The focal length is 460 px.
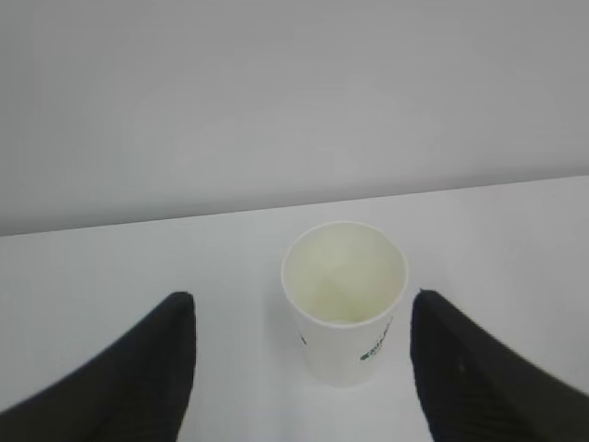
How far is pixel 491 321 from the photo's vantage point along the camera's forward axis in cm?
40.0

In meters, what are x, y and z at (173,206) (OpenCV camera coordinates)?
(-0.142, -0.017, 0.534)

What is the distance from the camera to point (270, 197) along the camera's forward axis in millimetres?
537

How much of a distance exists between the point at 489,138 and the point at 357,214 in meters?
0.167

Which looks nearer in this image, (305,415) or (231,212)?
(305,415)

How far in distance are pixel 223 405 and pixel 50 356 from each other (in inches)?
6.26

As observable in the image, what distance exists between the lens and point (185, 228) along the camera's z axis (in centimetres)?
49.5

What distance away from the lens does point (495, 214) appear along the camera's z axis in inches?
19.24

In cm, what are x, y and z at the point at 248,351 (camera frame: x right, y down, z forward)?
(-3.9, 11.0, 39.1)

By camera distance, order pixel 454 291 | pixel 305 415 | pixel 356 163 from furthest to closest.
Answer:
pixel 356 163, pixel 454 291, pixel 305 415

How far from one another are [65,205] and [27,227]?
0.062 meters

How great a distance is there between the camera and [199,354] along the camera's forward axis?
39.2 centimetres

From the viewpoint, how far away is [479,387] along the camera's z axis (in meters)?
0.081

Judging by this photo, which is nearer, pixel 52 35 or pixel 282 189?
pixel 52 35

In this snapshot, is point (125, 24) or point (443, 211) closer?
point (125, 24)

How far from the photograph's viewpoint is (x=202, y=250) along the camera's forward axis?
472 mm

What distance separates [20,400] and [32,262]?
0.153 meters

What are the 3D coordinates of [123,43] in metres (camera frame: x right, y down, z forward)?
(-0.142, -0.148, 0.378)

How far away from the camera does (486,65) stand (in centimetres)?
42.9

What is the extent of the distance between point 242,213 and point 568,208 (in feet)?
1.142

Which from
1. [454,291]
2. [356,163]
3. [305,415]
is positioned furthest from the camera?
[356,163]

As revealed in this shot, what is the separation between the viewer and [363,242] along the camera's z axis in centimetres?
33.7

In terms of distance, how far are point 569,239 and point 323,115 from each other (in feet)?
0.899
